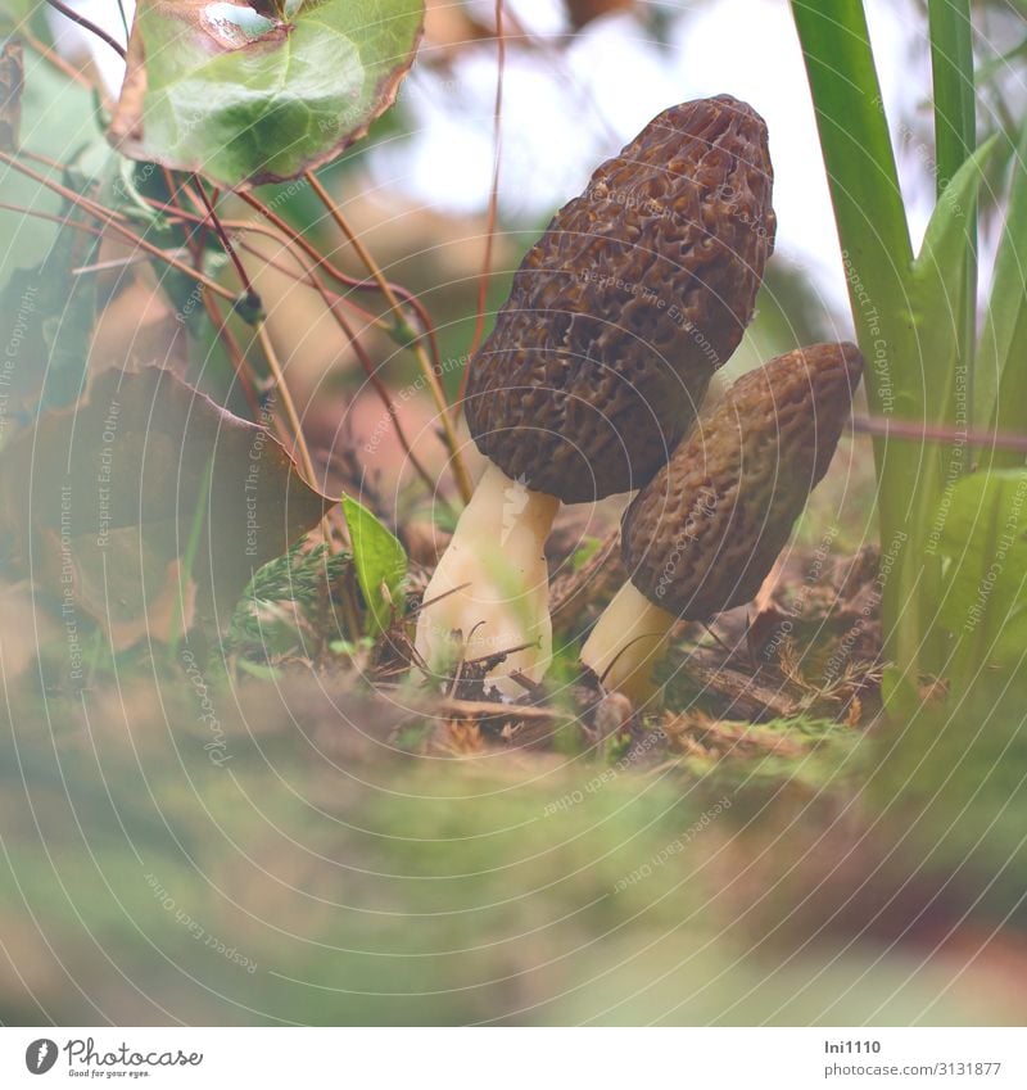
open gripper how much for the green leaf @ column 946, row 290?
The breadth of the green leaf @ column 946, row 290 is about 0.9 cm.
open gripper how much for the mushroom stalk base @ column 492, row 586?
The breadth of the mushroom stalk base @ column 492, row 586 is about 1.8 cm.
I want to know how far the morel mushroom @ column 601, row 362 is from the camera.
The camera sees the morel mushroom @ column 601, row 362 at a depth of 22.3 cm.
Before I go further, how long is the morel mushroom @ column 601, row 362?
The longest side of the morel mushroom @ column 601, row 362 is approximately 9.5 cm.
